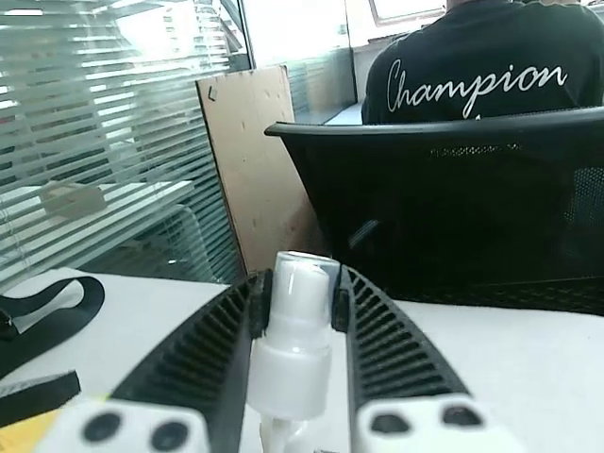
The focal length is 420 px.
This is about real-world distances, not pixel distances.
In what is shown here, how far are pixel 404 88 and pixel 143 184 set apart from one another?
0.628 meters

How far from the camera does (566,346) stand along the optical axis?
37.2 centimetres

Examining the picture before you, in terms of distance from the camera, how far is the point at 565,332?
38.8cm

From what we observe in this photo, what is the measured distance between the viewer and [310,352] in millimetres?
141

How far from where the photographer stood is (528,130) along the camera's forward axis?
16.06 inches

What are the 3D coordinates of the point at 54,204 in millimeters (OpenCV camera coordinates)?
(-495, -44, 822)

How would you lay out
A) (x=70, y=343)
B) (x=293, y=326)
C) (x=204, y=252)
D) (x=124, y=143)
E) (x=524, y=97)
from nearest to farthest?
(x=293, y=326)
(x=70, y=343)
(x=524, y=97)
(x=124, y=143)
(x=204, y=252)

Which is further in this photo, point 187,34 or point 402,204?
point 187,34

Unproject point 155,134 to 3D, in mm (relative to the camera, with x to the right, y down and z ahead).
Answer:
(-376, -223, 1028)

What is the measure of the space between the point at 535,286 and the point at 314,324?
22.12 inches

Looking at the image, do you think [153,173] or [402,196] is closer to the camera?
[402,196]

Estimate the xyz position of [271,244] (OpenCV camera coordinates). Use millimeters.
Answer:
(-126, 56, 1336)

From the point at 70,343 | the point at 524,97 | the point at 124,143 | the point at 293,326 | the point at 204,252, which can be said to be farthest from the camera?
the point at 204,252

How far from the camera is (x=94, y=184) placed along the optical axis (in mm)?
898

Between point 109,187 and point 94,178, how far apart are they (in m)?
0.041

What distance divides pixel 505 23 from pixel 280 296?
74.3 cm

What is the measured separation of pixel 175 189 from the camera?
1.088m

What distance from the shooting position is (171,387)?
0.086 meters

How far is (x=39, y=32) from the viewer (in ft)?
2.553

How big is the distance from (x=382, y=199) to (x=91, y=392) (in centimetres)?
40.2

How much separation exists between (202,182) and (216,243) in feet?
0.592

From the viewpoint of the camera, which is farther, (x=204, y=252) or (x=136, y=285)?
(x=204, y=252)

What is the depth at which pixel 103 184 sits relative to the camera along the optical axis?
914 mm
